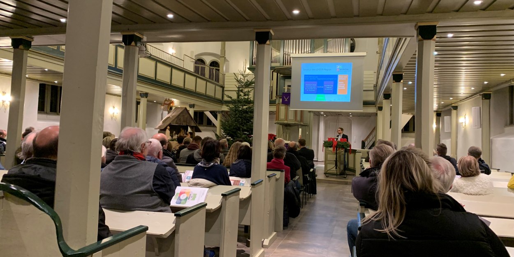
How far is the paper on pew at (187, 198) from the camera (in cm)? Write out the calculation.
Edges: (173, 196), (205, 199)
Actual size: about 29.9 cm
Apparent size = sqrt((205 - 173)^2 + (199 - 196)^2) = 32 px
Focal length: about 350 px
Depth = focal length * actual size / apparent size = 350 * 29.9 / 32 = 327.0 cm
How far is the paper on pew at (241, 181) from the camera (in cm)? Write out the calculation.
Edges: (230, 181), (250, 182)
Actual size: about 28.1 cm
Apparent size = sqrt((250 - 230)^2 + (182 - 181)^2) = 20 px
Depth = focal length * actual size / apparent size = 350 * 28.1 / 20 = 491.8 cm
